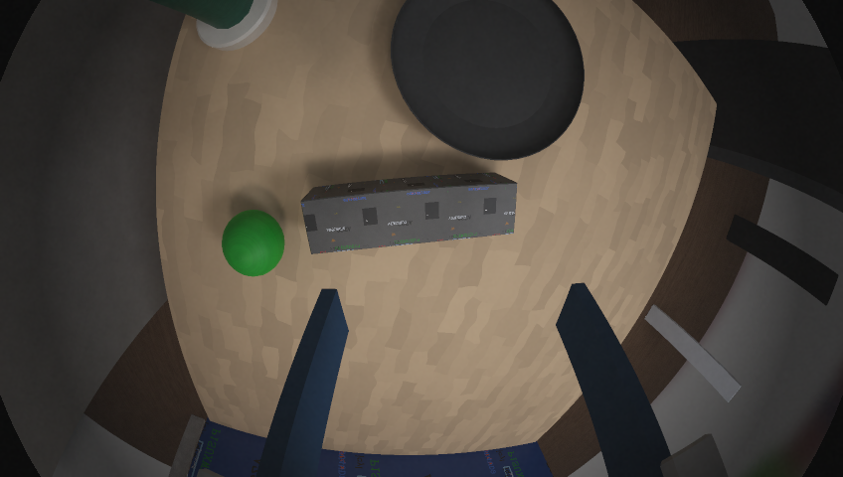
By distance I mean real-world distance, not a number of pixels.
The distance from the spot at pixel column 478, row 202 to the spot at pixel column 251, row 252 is 20.8 centimetres.
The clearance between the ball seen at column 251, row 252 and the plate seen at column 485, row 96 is 16.5 centimetres.
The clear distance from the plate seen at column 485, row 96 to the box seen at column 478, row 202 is 1.6 centimetres.
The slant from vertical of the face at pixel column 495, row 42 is 90°.
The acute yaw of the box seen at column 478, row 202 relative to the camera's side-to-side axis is 3°.
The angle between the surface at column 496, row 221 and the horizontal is 0°.
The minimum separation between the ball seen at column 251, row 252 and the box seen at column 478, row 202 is 3.3 centimetres.
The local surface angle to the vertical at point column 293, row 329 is 90°.
